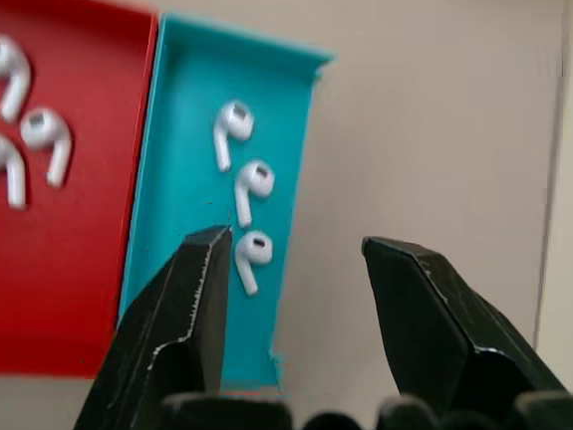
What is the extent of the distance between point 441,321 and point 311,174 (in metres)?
0.134

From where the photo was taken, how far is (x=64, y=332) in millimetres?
171

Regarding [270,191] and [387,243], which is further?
[270,191]

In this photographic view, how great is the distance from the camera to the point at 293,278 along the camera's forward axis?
193 mm

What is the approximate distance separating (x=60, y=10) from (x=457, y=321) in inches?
6.81

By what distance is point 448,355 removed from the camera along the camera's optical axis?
0.215 feet

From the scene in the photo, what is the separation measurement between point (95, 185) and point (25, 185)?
28mm

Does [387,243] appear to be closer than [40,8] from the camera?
Yes

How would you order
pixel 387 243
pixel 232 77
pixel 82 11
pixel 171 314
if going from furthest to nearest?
pixel 232 77
pixel 82 11
pixel 387 243
pixel 171 314

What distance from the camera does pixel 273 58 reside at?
0.561 ft

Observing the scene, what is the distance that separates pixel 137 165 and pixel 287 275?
87 millimetres

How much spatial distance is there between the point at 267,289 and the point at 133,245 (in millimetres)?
67

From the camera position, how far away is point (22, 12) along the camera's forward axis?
0.155m

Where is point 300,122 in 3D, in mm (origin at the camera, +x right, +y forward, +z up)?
(7, 192, 45)

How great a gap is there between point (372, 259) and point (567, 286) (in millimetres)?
205

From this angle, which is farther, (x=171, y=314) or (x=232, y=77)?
(x=232, y=77)

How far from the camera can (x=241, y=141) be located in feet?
0.608

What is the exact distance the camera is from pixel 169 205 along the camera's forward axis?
0.178m

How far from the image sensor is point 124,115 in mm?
171

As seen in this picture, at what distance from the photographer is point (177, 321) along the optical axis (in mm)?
61

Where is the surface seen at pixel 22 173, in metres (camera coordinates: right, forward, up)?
(-0.111, 0.159, 0.017)

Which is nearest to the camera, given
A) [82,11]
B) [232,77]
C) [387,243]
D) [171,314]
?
[171,314]

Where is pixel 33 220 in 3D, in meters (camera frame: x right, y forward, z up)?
(-0.110, 0.165, -0.002)
